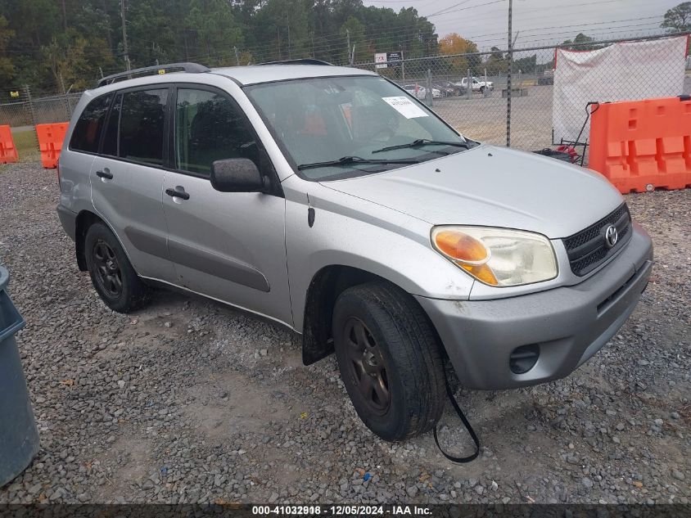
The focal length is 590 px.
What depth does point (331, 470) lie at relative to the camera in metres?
2.88

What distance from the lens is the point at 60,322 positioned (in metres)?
4.92

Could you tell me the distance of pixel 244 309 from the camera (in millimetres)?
3772

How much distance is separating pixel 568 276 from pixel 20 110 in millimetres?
33338

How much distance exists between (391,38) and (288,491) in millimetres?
31221

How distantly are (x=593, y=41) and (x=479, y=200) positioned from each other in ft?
25.6

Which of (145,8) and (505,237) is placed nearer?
(505,237)

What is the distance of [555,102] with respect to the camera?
37.8 feet

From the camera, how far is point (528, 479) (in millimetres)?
2706

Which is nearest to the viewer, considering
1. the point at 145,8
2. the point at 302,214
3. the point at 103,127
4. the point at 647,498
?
the point at 647,498

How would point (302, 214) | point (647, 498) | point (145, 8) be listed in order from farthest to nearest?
point (145, 8), point (302, 214), point (647, 498)

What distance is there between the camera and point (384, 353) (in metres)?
2.76

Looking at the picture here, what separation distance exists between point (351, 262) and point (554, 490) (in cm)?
138

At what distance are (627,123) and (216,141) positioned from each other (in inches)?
219

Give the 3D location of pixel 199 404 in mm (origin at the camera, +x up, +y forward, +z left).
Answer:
(-877, 3555, 880)

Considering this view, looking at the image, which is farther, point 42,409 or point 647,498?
point 42,409

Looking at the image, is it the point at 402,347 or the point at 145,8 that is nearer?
the point at 402,347

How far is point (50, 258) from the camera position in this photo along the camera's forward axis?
673cm

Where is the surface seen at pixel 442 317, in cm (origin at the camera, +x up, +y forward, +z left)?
(-25, 254, -42)

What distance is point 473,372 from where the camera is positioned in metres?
2.59

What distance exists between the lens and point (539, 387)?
3388mm

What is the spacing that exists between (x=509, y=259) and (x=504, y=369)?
48cm

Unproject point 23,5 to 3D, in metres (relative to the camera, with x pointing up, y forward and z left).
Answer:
(24.78, 57.68, 31.46)
